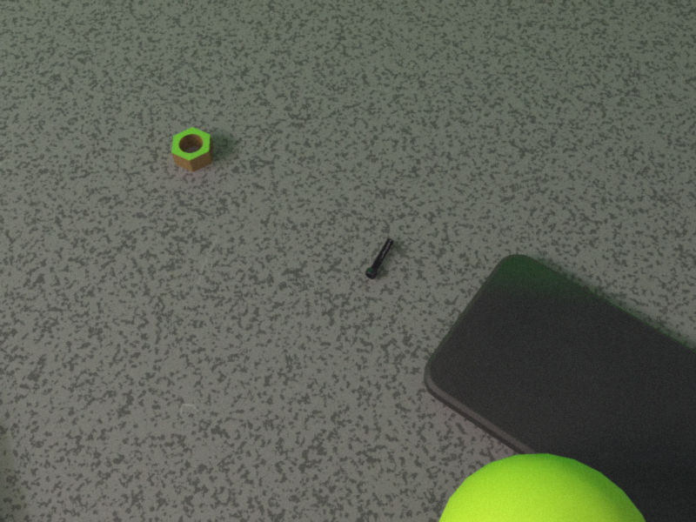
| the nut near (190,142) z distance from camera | 32 centimetres |
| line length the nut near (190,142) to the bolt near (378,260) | 10 centimetres |
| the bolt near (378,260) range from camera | 29 centimetres |
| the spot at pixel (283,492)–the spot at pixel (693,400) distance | 15 centimetres |
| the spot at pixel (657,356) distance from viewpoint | 26 centimetres |
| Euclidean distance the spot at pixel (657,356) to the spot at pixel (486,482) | 10 centimetres |
